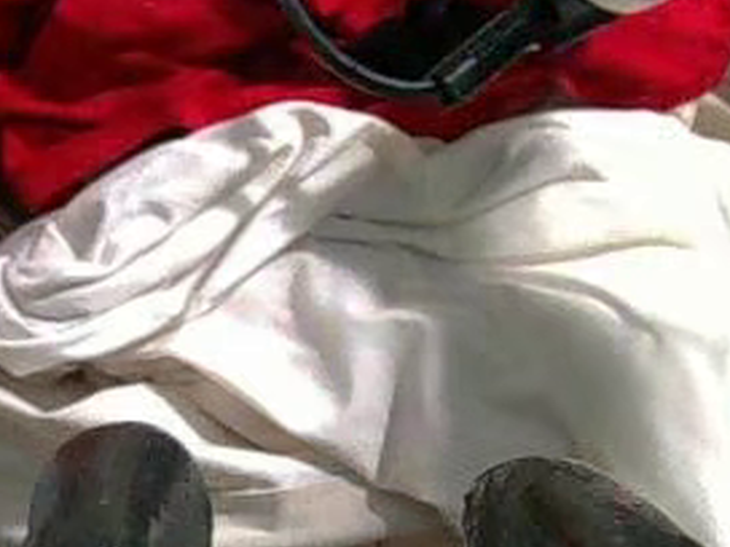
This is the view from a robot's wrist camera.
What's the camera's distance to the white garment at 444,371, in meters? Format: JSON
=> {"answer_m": 0.325}
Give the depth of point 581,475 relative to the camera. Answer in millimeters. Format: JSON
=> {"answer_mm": 93}
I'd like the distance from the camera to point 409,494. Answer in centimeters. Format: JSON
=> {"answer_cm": 31.8}
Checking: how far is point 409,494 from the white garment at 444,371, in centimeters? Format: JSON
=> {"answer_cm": 3.8}
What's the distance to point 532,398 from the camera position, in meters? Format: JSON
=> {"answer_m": 0.326}
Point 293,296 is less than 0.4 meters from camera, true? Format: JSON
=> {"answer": true}
